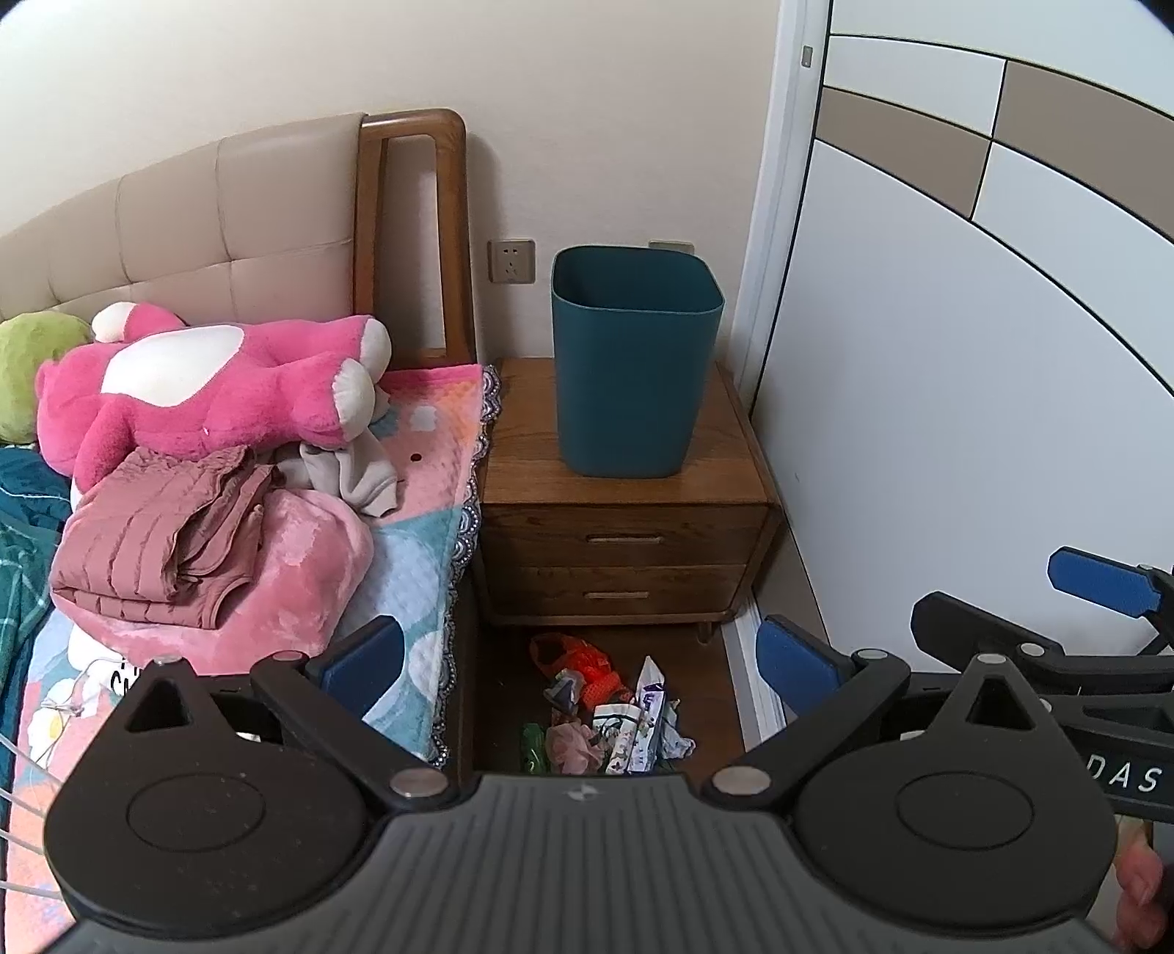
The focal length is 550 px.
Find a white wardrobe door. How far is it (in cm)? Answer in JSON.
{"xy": [954, 368], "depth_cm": 48.4}
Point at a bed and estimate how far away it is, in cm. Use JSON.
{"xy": [412, 514], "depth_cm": 76.1}
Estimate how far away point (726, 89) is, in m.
0.723
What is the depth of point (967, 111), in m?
0.362
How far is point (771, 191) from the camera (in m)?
0.821
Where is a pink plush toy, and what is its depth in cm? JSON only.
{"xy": [213, 386], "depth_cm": 64.2}
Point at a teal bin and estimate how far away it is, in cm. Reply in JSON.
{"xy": [635, 360], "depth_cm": 67.8}
